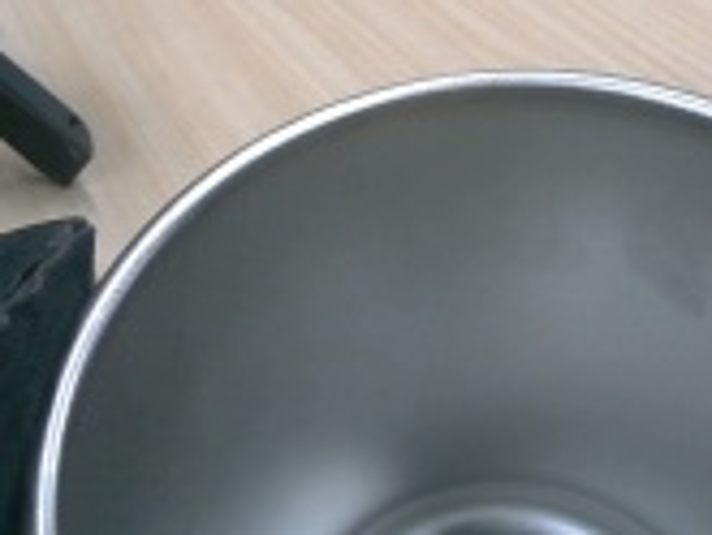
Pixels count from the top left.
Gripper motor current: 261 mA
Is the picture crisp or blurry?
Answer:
The picture is rather blurry, with soft edges and little fine detail.
Give the depth of the point at pixel (532, 299) relative to the camera.
Answer:
The depth is 10 centimetres.
Quick check: how far is pixel (295, 481) from the point at pixel (532, 299)?
Answer:
Somewhere around 3 centimetres.
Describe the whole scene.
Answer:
A large, round, dark grey vessel with a shiny silver rim fills most of the view, cut off by the right and bottom edges. It rests on a pale wood-grain surface, and two dark objects are partly visible at the left edge.
How far into the scene is pixel (308, 355), counting from the camera?
Answer:
About 9 centimetres from the camera.
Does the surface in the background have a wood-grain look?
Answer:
Yes, it has a light wood-grain look.
How far does pixel (325, 502) lie from the point of view of this shot?
Answer:
Looks like 10 centimetres.
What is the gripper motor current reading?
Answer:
261 mA
